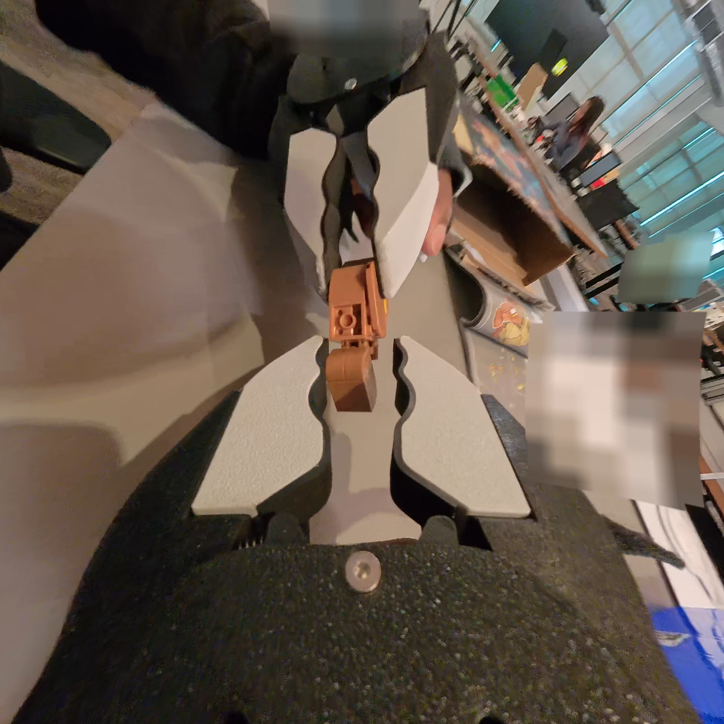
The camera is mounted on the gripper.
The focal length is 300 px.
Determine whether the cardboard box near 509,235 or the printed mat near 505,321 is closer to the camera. The printed mat, I think.
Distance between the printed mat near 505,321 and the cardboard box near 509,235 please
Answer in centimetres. I'd say 34.7 cm.
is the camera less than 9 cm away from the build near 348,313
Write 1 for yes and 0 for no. 0
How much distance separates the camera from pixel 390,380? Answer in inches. It's 9.0 in away.
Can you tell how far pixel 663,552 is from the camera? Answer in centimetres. 21.9 cm.
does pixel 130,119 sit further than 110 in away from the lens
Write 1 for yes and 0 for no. 0
